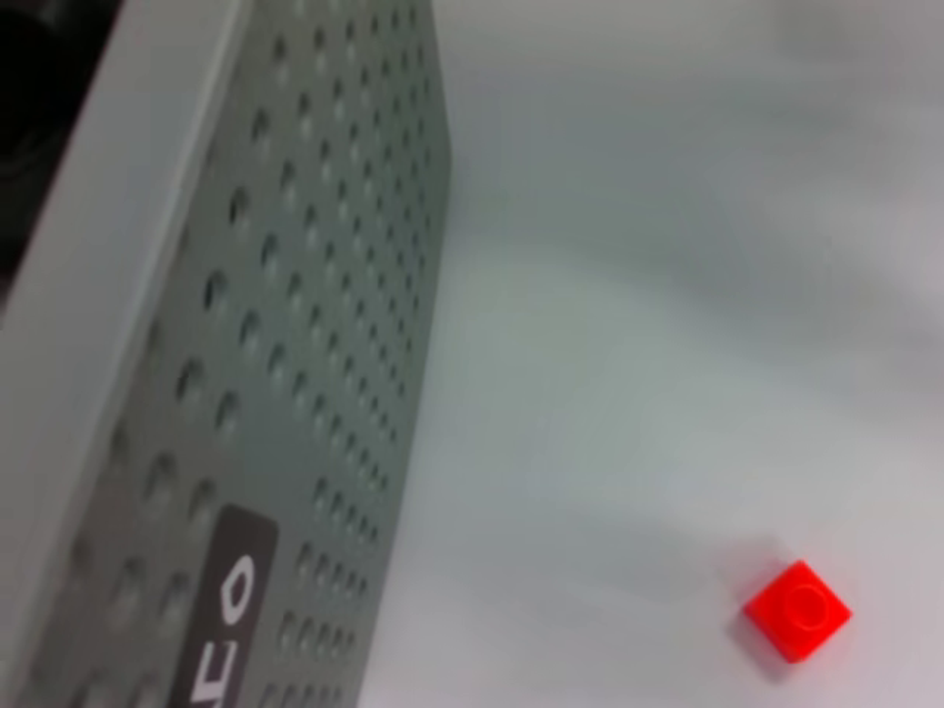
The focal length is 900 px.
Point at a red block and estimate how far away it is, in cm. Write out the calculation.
Position in the image: (794, 611)
Opposite edges: (769, 638), (826, 586)
Apparent span = √((826 - 769)² + (638 - 586)²) = 77 px
Actual span ≈ 1.7 cm
Distance = focal length × actual span / apparent span = 900 × 1.7 / 77 = 19.9 cm
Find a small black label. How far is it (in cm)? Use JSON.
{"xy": [230, 593], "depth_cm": 10.9}
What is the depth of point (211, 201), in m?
0.091
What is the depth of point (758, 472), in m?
0.209
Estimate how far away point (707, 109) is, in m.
0.243
